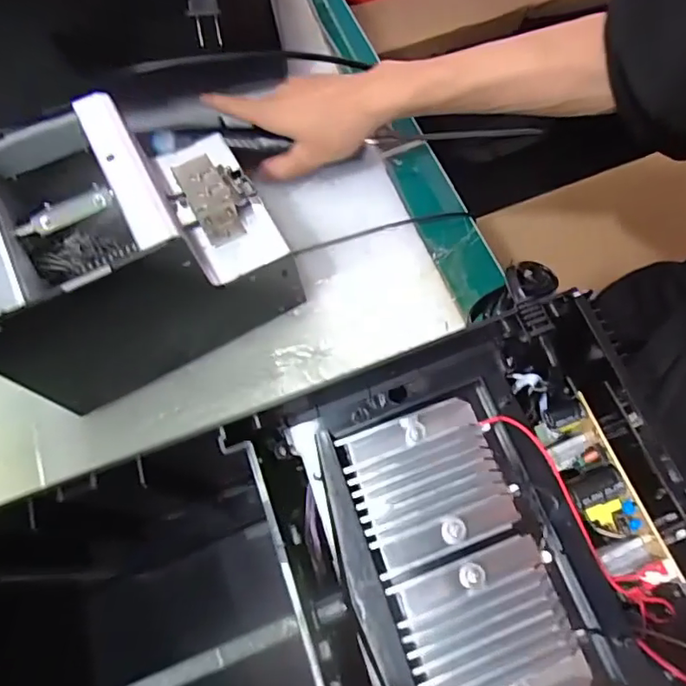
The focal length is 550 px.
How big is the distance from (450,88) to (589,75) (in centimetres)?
9.8

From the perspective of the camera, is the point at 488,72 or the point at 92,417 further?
the point at 92,417

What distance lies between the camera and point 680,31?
282mm

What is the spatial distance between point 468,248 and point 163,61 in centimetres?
29.9

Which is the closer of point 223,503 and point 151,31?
point 223,503

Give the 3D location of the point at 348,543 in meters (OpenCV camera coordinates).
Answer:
(0.005, 0.090, 0.263)

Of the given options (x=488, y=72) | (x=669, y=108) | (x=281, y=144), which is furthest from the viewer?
(x=281, y=144)

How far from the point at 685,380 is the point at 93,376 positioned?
0.419 meters

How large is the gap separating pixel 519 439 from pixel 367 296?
0.615ft

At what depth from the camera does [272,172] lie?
461 mm

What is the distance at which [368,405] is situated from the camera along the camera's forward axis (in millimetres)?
307

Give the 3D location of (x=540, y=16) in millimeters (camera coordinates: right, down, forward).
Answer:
(383, -630, 979)

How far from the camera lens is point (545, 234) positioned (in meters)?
0.813

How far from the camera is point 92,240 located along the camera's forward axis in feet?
1.346

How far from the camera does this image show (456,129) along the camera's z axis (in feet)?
1.497

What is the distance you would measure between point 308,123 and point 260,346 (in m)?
0.176

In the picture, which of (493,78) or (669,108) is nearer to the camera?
(669,108)

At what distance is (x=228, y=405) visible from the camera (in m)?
0.420

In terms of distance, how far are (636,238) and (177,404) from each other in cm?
71.5

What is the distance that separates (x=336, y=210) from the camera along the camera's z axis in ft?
1.527

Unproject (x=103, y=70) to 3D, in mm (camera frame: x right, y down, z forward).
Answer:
(-193, -228, 463)

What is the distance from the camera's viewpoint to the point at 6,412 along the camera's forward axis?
1.432 feet

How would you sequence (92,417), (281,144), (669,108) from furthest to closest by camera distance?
(281,144), (92,417), (669,108)
